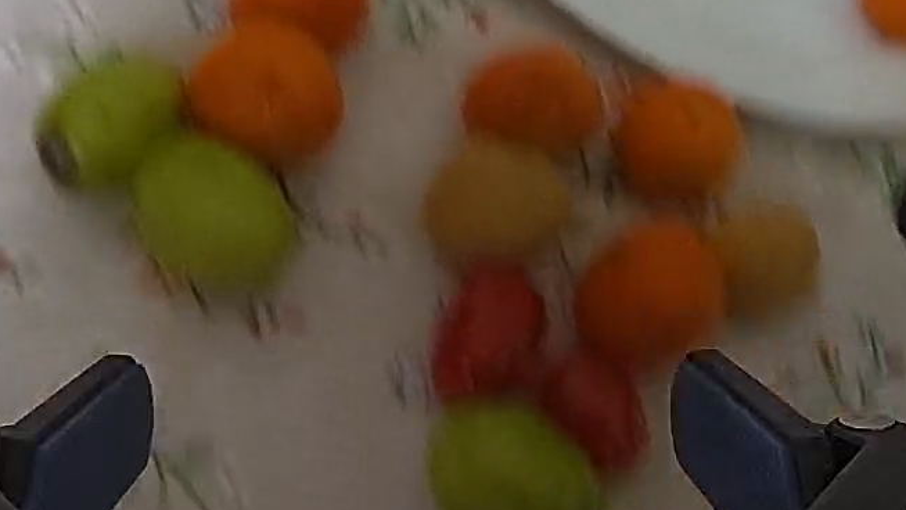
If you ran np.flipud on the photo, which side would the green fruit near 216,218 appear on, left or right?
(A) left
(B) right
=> A
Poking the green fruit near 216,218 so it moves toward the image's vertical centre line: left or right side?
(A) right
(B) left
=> B
